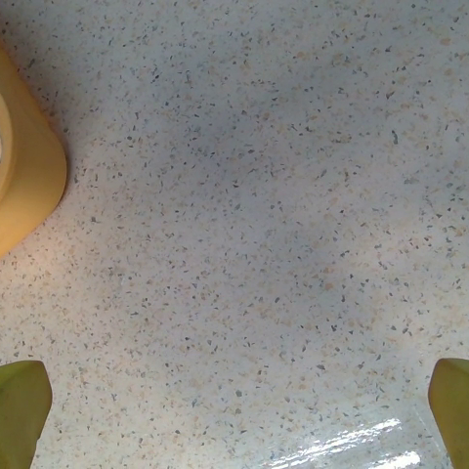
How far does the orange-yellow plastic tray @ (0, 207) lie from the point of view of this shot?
Around 0.202 m
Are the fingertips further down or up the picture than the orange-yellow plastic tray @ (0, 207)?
Down
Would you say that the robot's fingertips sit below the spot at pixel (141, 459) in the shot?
No
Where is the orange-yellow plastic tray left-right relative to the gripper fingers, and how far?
Left by 0.126 m
